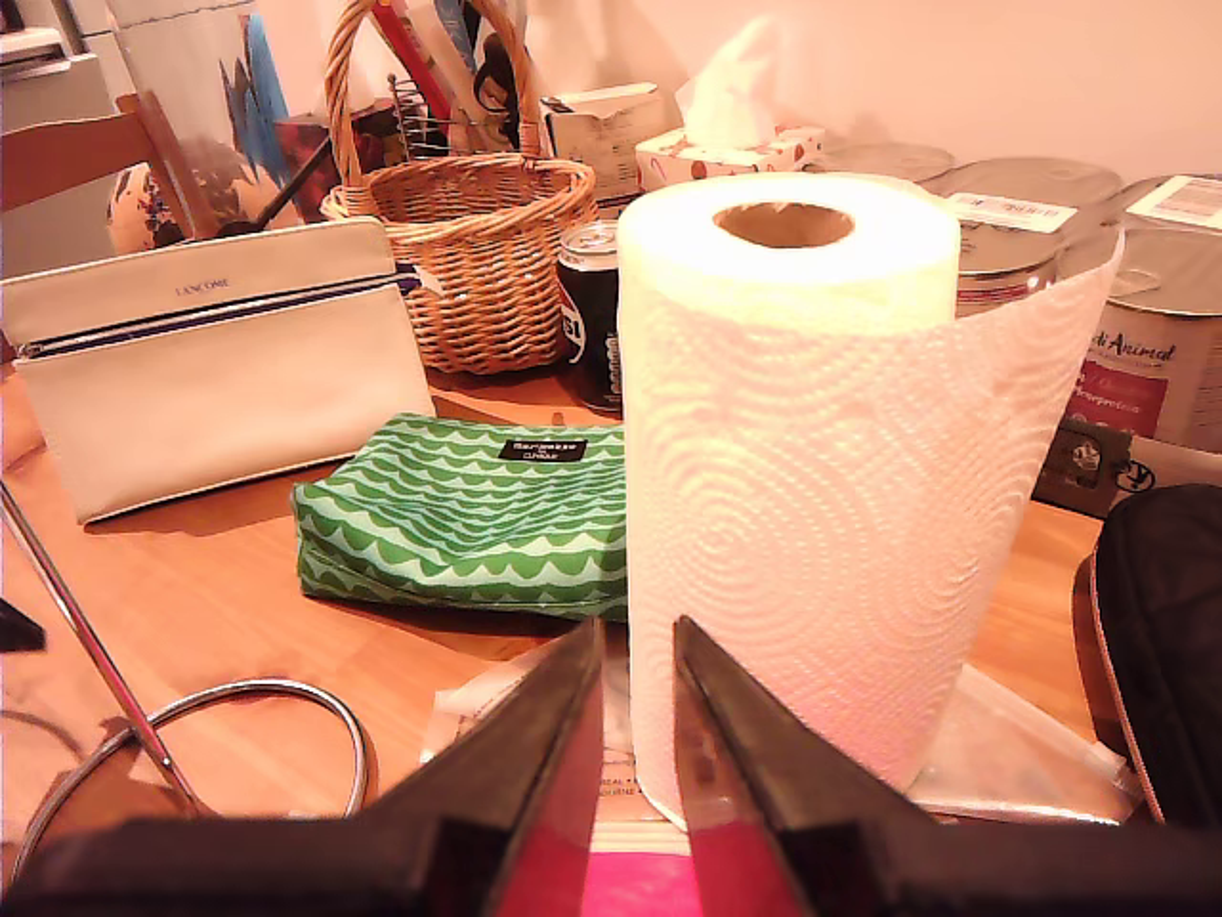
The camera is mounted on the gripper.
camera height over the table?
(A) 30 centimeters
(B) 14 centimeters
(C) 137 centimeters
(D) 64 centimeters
(A) 30 centimeters

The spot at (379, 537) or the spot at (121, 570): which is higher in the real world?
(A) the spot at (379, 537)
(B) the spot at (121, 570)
(A) the spot at (379, 537)

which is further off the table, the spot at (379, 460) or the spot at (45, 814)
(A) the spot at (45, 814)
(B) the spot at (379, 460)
(B) the spot at (379, 460)

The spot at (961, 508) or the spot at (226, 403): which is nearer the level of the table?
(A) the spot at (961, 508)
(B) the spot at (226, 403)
(B) the spot at (226, 403)

